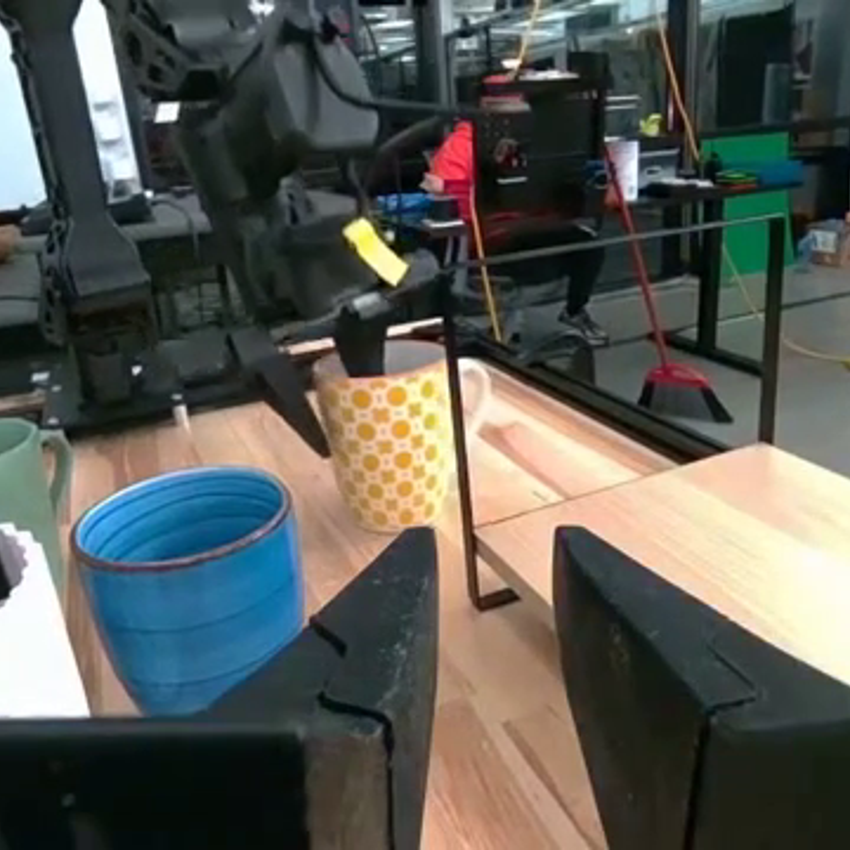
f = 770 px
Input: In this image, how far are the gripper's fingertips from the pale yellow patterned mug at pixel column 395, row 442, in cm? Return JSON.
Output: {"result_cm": 34.5}
